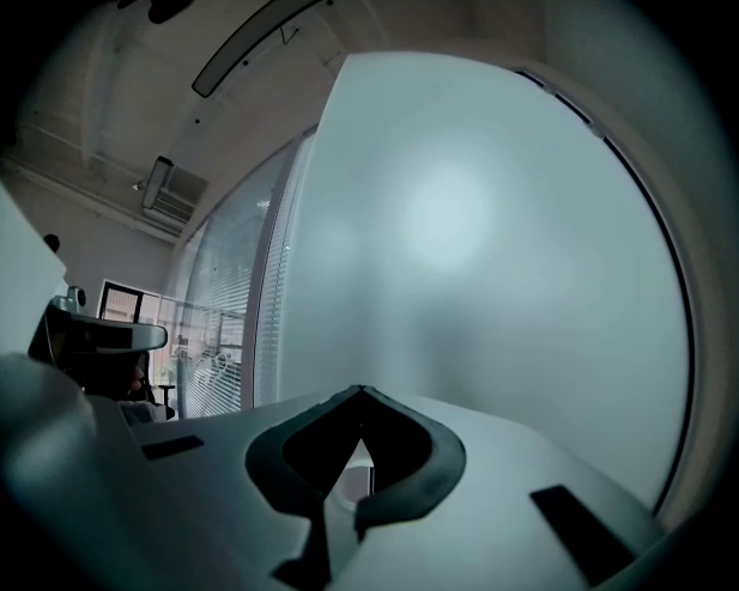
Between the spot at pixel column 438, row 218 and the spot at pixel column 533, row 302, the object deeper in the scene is the spot at pixel column 438, row 218.
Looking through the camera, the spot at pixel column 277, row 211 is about 69.0 cm away.
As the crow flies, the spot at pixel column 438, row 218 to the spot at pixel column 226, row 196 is 170.1 cm.
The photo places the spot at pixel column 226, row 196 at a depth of 117.5 cm.
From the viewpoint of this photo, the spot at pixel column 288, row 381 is 46.5 cm away.
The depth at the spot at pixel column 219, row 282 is 80.8 cm.
